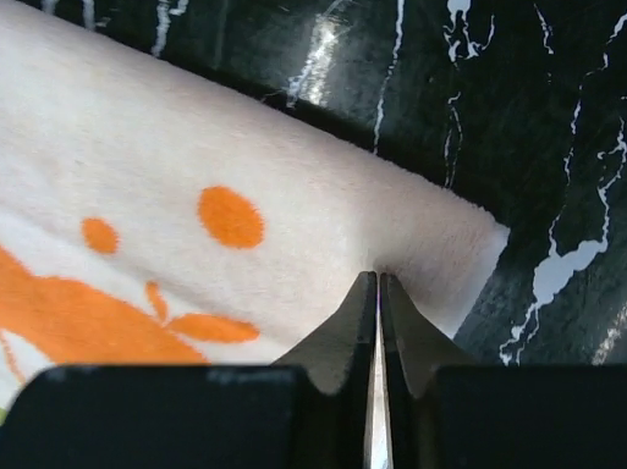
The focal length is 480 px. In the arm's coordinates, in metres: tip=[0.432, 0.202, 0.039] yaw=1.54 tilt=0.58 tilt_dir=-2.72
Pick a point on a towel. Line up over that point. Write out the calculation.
Towel: pixel (175, 222)
Going straight down, the gripper lands at: (391, 260)
Error right in the image ~ -0.079 m
Error up in the image ~ 0.010 m
Image right, in the arm's axes = (cos(yaw), sin(yaw)) = (cos(1.54), sin(1.54)) = (0.031, 1.000)
Image up, in the arm's axes = (-sin(yaw), cos(yaw)) = (-1.000, 0.031)
Move = error right * image right + error up * image up = -0.079 * (0.031, 1.000) + 0.010 * (-1.000, 0.031) = (-0.012, -0.079) m
New position = tip + move = (0.432, 0.202) + (-0.012, -0.079) = (0.420, 0.123) m
Length of the move = sqrt((-0.012)**2 + (-0.079)**2) = 0.080 m
Already lined up (within 0.02 m)? 0.080 >= 0.02, so no
